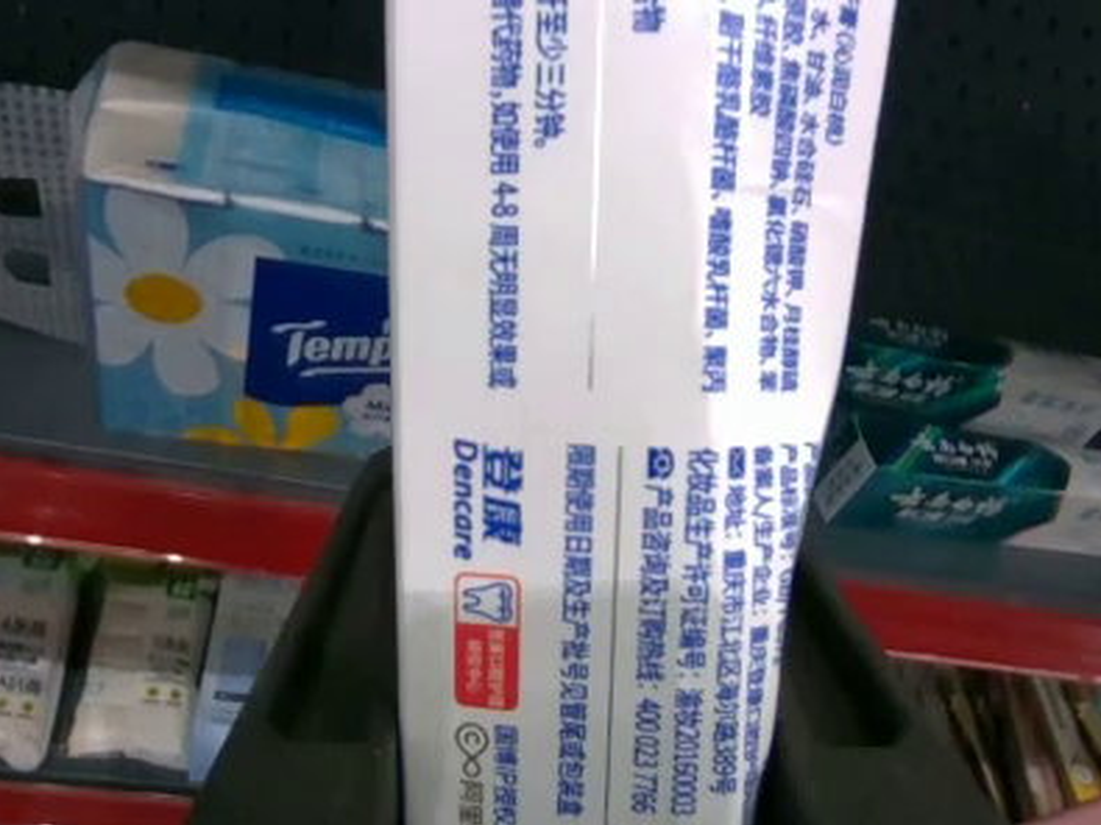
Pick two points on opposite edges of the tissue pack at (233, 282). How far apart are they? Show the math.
Physical span: about 16.0 cm
Edges: (226, 62), (239, 441)
Span in the image = sqrt((239 - 226)^2 + (441 - 62)^2) = 379 px
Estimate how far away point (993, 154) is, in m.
0.636
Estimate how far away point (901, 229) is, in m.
0.678
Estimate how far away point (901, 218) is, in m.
0.673
